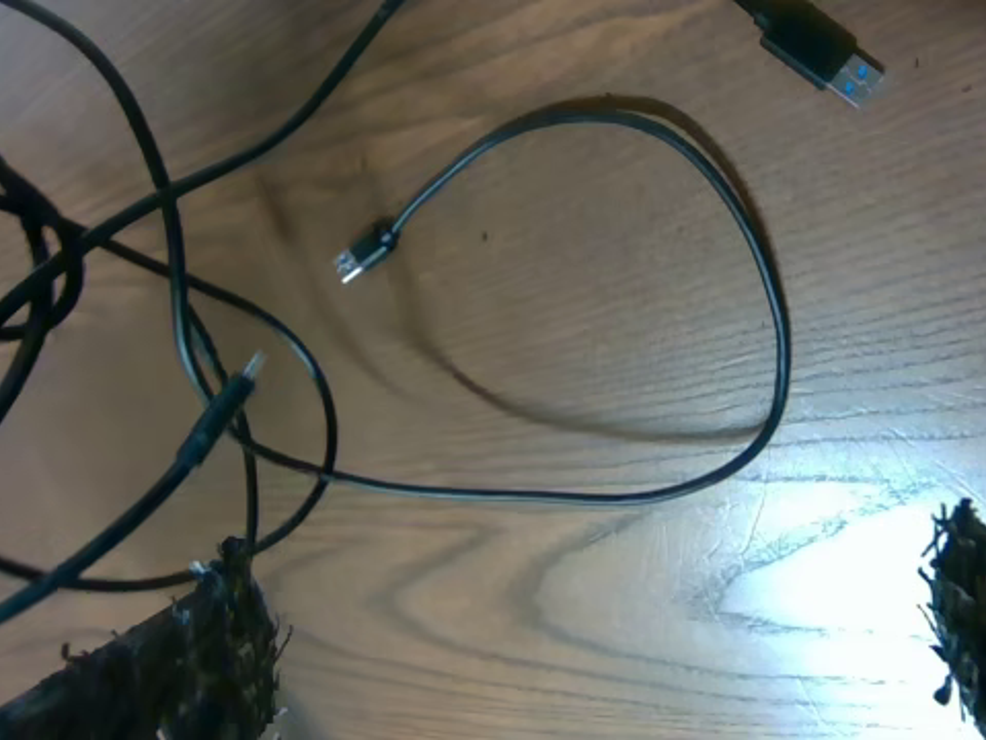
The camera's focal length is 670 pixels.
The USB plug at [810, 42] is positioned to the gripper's right.
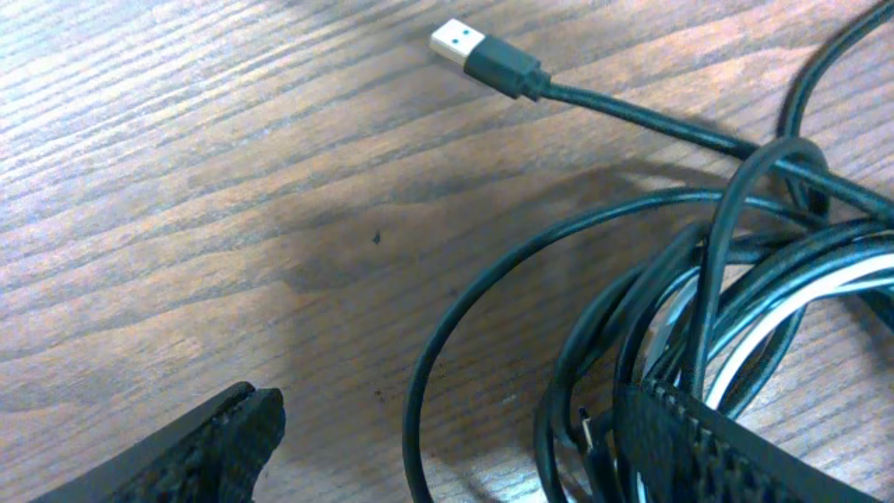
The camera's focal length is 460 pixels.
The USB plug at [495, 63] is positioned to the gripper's right.
